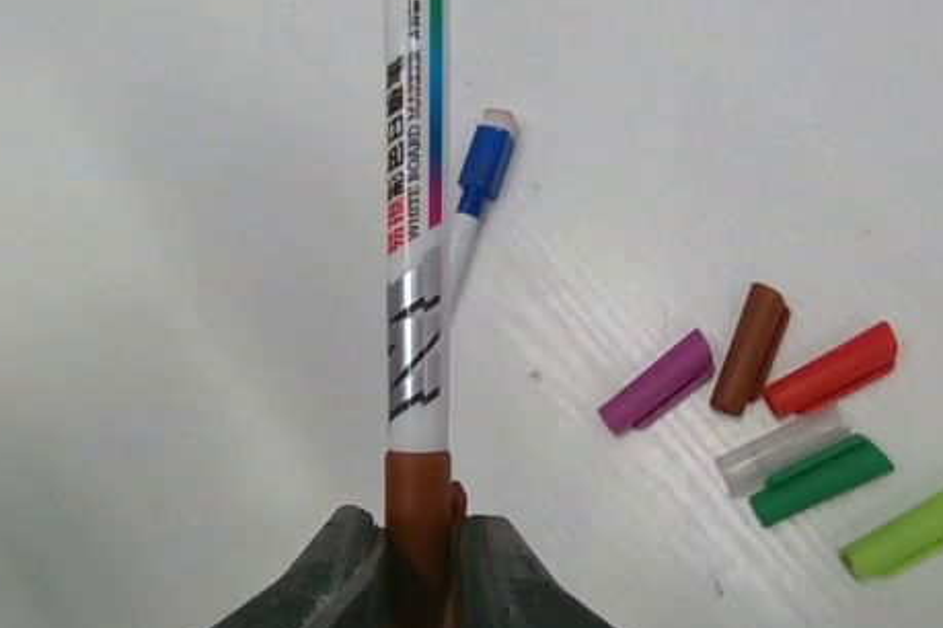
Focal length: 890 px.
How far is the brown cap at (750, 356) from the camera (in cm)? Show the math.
Actual span ≈ 4.1 cm
Edge pixels: (730, 413), (774, 289)
Apparent span = √((774 - 730)² + (413 - 289)²) = 132 px
Distance from the camera = focal length × actual span / apparent span = 890 × 4.1 / 132 = 27.6 cm
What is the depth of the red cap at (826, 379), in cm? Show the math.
Actual span ≈ 4.0 cm
Edge pixels: (773, 410), (895, 341)
Apparent span = √((895 - 773)² + (410 - 341)²) = 140 px
Distance from the camera = focal length × actual span / apparent span = 890 × 4.0 / 140 = 25.4 cm
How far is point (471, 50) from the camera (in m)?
0.333
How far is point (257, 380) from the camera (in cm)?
33.4
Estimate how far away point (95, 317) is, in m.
0.360
